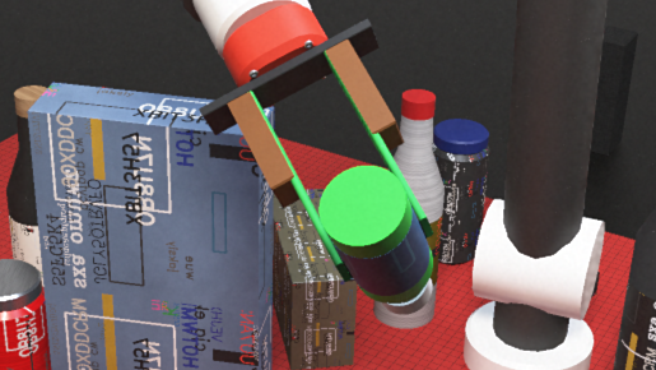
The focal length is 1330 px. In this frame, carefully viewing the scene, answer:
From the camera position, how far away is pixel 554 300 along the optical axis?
1.141 meters

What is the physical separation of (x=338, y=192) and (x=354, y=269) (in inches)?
1.70

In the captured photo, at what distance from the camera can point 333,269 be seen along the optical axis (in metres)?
1.184

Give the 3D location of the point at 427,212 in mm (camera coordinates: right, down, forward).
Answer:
(91, 25, 1215)

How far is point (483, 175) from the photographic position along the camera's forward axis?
133.4cm

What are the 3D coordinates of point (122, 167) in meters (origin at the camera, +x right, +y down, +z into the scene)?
(-0.160, -0.013, 1.050)

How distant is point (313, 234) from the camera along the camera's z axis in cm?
123.8

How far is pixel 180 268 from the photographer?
1085 millimetres

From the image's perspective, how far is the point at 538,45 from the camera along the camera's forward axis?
1013 millimetres

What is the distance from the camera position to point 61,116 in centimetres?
103.8

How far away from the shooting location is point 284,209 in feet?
4.187

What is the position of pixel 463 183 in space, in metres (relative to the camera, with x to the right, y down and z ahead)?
(0.135, -0.002, 1.325)

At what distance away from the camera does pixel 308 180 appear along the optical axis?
1.531 metres
